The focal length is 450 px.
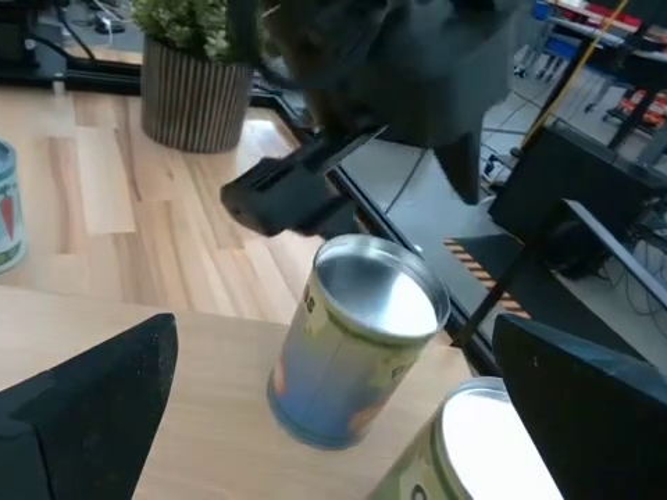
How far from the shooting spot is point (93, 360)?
2.93 inches

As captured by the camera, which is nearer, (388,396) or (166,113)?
(388,396)

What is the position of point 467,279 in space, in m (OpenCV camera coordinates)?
(0.581, 0.131, 2.012)

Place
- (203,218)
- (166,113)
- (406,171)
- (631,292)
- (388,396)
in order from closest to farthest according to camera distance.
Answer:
(388,396)
(203,218)
(166,113)
(631,292)
(406,171)

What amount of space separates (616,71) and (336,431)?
2806mm

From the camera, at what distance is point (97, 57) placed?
0.645 meters

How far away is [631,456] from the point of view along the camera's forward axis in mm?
73

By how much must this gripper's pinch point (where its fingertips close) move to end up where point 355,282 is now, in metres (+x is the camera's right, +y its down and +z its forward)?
(0.007, -0.004, 0.101)

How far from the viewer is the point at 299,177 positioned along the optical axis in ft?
0.692

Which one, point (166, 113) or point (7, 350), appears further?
point (166, 113)

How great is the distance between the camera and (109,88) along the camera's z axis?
1.955ft

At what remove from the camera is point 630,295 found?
233.7 centimetres

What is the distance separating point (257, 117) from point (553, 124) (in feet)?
6.943

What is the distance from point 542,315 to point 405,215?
0.778 m

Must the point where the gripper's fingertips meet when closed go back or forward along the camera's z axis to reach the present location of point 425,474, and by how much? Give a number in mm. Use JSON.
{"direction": "forward", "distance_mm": 46}

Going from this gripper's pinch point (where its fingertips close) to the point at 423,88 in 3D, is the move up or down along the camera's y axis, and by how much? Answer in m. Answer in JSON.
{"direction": "up", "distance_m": 0.084}

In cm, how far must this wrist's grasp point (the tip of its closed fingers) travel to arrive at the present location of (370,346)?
9.4

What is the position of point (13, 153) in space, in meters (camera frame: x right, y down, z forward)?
(-0.222, -0.067, 0.294)

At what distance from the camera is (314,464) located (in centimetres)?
23.6

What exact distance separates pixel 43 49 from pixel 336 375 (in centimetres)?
63.4

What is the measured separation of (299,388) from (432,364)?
127 millimetres

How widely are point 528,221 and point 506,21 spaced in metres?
2.418

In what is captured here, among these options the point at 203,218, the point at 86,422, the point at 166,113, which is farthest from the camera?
the point at 166,113

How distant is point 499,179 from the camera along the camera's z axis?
299.6 cm

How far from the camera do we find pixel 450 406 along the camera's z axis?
0.527ft

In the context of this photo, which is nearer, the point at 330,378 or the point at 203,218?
the point at 330,378

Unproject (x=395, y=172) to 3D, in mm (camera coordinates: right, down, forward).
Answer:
(362, -458, 2717)
